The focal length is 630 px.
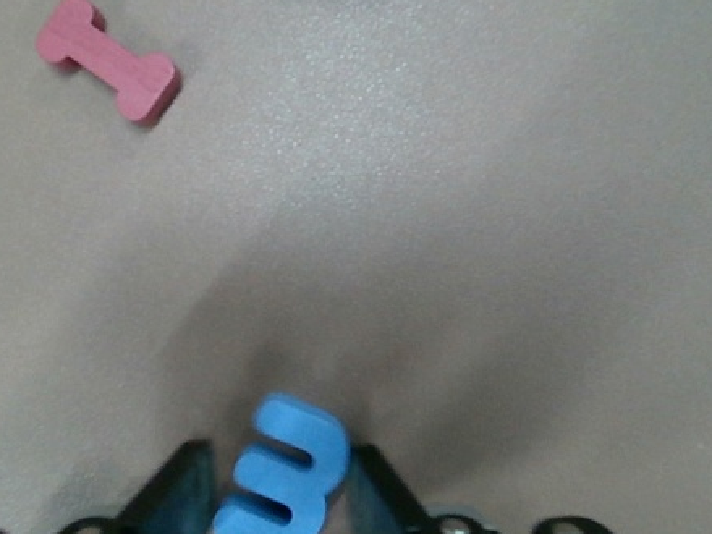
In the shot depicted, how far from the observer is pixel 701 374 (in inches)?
5.94

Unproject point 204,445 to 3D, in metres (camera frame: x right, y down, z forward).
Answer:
(-0.036, 0.043, 0.150)

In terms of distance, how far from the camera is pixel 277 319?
0.149 metres

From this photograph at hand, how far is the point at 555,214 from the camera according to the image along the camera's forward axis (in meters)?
0.148

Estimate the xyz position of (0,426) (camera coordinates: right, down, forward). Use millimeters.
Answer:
(-87, 39, 149)

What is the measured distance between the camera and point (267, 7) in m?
0.144

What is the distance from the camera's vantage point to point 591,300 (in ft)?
0.490

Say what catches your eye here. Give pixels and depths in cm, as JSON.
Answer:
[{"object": "blue letter", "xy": [280, 481], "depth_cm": 14.5}]

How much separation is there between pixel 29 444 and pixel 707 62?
18.4cm

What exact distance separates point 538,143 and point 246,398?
91mm

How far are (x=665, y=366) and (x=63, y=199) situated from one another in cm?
14.8

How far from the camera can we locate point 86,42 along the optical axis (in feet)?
0.449

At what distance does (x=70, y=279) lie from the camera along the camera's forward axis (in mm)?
147

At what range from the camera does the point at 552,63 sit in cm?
14.6
